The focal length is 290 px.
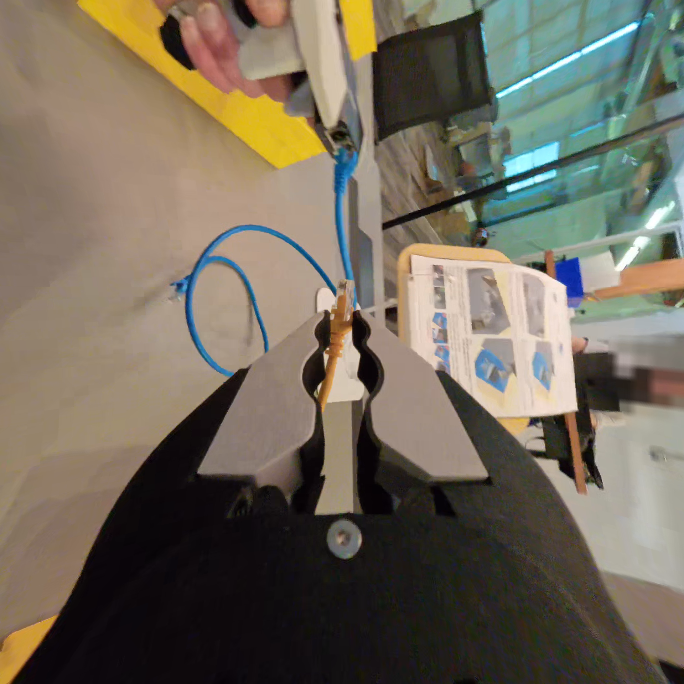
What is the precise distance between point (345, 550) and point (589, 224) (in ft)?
20.373

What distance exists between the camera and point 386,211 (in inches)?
106.56

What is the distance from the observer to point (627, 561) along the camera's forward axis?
3298mm

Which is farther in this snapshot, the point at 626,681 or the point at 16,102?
the point at 16,102

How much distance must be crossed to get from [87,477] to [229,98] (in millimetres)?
454

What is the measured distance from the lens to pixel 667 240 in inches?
136.45

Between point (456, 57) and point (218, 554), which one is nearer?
point (218, 554)

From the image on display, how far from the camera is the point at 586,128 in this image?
4.700 meters

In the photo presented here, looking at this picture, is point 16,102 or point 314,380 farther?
point 16,102

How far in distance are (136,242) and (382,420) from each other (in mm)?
345

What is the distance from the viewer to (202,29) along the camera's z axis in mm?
185

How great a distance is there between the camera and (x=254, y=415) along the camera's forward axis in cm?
7.8

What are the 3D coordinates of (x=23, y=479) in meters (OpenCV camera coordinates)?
(-0.245, 0.106, 0.221)

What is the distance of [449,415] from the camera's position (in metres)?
0.079

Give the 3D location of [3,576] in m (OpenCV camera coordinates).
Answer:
(-0.244, 0.169, 0.207)

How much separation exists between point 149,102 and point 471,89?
126.2cm

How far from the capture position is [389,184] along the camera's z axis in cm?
282.1
